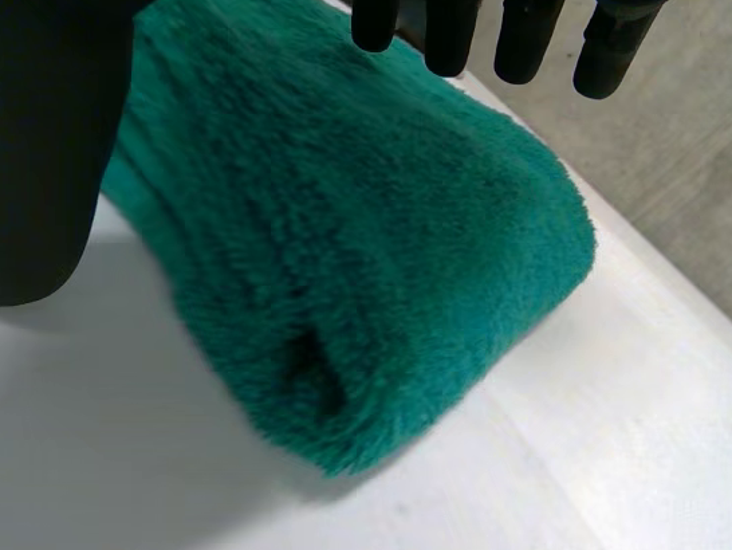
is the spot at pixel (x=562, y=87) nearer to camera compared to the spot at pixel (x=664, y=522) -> no
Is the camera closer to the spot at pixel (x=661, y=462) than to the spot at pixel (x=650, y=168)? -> yes
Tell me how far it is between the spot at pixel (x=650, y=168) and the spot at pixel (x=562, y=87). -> 15.7 cm
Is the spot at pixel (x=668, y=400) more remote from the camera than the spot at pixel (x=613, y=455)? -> yes
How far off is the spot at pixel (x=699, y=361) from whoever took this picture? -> 35.2 cm
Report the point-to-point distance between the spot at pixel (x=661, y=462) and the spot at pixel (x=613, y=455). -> 3.5 cm
